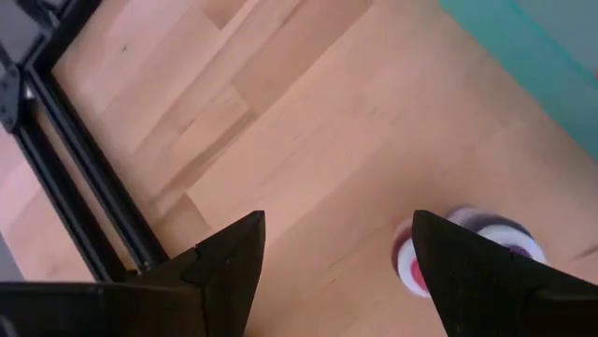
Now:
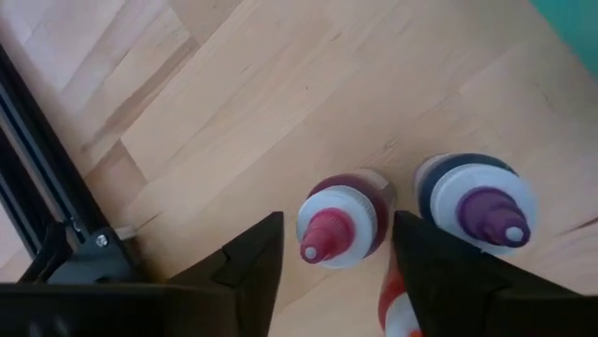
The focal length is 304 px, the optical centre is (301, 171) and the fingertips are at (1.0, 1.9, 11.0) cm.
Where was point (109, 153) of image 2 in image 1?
[175, 205]
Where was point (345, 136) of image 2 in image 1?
[384, 189]
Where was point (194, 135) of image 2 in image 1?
[254, 190]
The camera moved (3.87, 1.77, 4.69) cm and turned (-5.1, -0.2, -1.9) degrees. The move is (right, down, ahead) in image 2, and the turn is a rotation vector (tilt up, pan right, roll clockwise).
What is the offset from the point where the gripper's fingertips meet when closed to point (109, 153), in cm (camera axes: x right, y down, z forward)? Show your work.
In image 1: (175, 205)
Lens distortion: small
Without the rotation = (175, 205) rotated by (5.1, 0.2, 1.9) degrees = (176, 174)
Parallax in x = 176 - 109 = 67 px
Pixels from centre = 176 - 301 = -125 px
Depth = (focal length * move right - pixels from centre * move ahead) / parallax = (304 * 3.87 - (-125) * 4.69) / 67 = (1176.48 - (-586.25)) / 67 = 1762.73 / 67 = 26.3 cm
Right of the camera: about -16.8 cm
Down from the camera: about -1.6 cm
Offset = (right, down, depth) - fingertips = (-16.8, -1.6, 26.3) - (1.0, 1.9, 11.0) = (-17.8, -3.5, 15.3) cm
Is that point where the fingertips would close? no
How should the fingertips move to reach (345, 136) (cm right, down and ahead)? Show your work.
In image 1: (384, 189)
Lens distortion: small
Without the rotation = (384, 189) rotated by (5.1, 0.2, 1.9) degrees = (385, 165)
Parallax in x = 385 - 345 = 40 px
Pixels from centre = 385 - 301 = 84 px
Depth = (focal length * move right - pixels from centre * move ahead) / parallax = (304 * 3.87 - 84 * 4.69) / 40 = (1176.48 - 393.96) / 40 = 782.52 / 40 = 19.6 cm
Right of the camera = (x - centre x) * depth / focal length = (345 - 301) * 19.6 / 304 = 2.8 cm
Down from the camera = (y - centre y) * depth / focal length = (136 - 171) * 19.6 / 304 = -2.3 cm
Offset = (right, down, depth) - fingertips = (2.8, -2.3, 19.6) - (1.0, 1.9, 11.0) = (1.8, -4.2, 8.6) cm
Is that point where the fingertips would close? no
